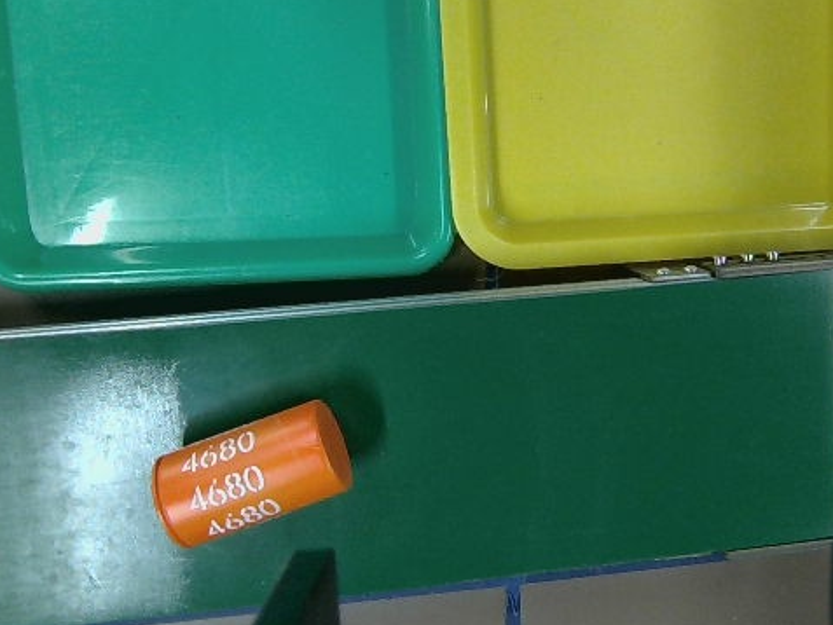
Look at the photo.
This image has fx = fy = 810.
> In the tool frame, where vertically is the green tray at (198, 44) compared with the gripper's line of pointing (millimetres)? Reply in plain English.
Go 148 millimeters up.
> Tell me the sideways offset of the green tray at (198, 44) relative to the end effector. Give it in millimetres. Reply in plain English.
185 millimeters left, approximately.
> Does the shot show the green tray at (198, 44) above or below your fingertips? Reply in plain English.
The green tray at (198, 44) appears above the fingertips in the shot.
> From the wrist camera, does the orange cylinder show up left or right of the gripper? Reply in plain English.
The orange cylinder? left.
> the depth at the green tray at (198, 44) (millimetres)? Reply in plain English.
Roughly 436 millimeters from the viewpoint.
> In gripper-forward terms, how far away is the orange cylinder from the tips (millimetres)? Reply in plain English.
Something like 215 millimeters.
